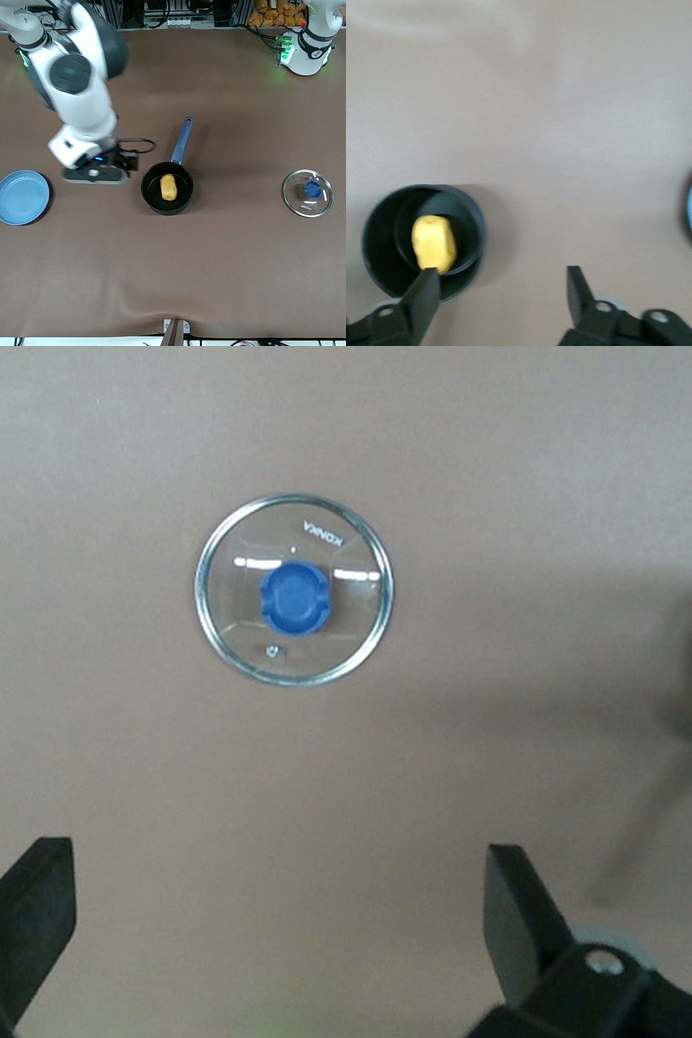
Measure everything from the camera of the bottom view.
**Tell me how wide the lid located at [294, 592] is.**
17.2 cm.

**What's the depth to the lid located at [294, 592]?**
56.8 cm.

